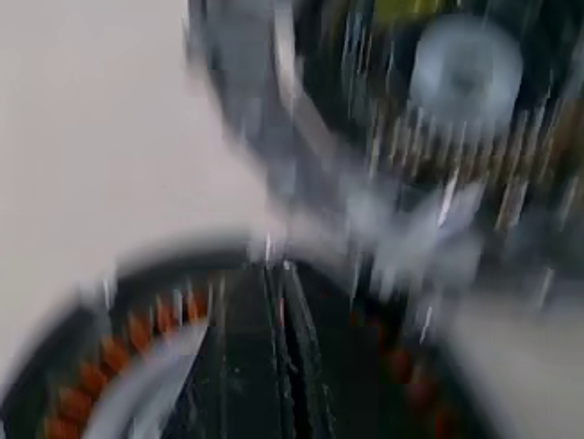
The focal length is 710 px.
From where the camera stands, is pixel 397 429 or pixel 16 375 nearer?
pixel 397 429

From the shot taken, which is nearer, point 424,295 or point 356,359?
point 356,359

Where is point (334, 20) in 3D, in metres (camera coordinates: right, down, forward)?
(0.007, -0.031, 0.110)

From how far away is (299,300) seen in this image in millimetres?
86

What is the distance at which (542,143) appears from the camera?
108 mm

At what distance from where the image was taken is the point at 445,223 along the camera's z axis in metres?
0.119

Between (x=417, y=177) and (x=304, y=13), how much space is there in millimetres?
33

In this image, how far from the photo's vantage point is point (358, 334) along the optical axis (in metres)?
0.081

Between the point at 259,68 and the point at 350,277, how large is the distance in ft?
0.133

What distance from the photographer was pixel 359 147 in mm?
122

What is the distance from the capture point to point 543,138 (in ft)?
0.351

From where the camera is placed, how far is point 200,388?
73 mm

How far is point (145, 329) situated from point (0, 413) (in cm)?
2.9

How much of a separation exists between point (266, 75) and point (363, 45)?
18 millimetres

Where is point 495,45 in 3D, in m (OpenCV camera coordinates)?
(0.028, -0.025, 0.102)

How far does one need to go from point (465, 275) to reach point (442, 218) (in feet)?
0.034

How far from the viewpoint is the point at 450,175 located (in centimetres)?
11.7

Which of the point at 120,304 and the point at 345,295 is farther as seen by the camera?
the point at 120,304

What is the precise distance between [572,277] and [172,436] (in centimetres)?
7.3

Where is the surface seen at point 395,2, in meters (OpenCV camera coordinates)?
(0.015, -0.032, 0.104)

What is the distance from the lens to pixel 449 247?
12.0cm
